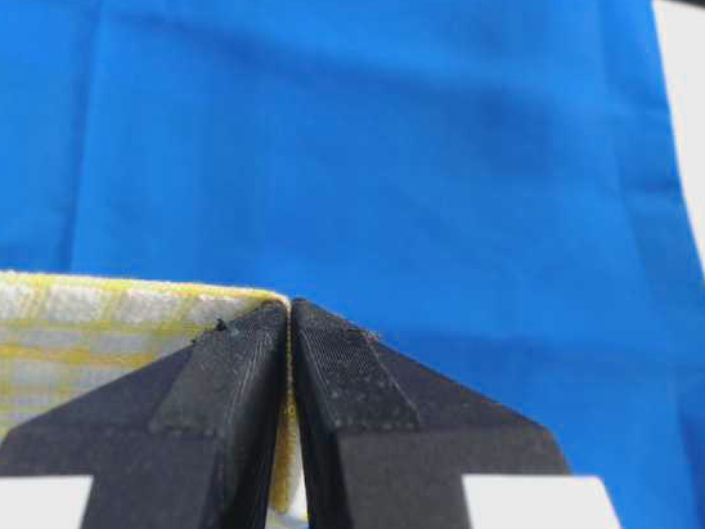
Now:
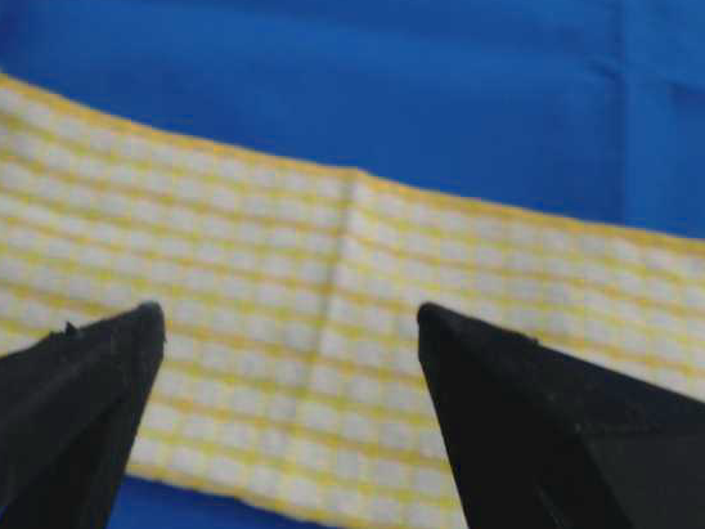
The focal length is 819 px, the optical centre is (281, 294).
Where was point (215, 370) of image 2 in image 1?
out of view
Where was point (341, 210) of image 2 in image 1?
out of view
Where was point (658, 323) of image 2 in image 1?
out of view
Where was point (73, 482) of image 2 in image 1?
on the gripper
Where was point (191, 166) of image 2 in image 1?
out of view
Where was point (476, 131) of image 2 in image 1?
out of view
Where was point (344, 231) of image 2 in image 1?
out of view
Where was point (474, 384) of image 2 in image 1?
on the gripper
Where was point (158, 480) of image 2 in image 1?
out of view
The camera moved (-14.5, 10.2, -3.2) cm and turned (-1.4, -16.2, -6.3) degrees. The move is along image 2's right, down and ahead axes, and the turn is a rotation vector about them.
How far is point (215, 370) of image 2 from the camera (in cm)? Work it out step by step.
Same point in image 1: out of view, so can't triangulate
Estimated depth ≈ 29.7 cm
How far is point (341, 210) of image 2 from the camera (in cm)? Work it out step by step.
Same point in image 1: out of view, so can't triangulate
Estimated depth ≈ 32.7 cm
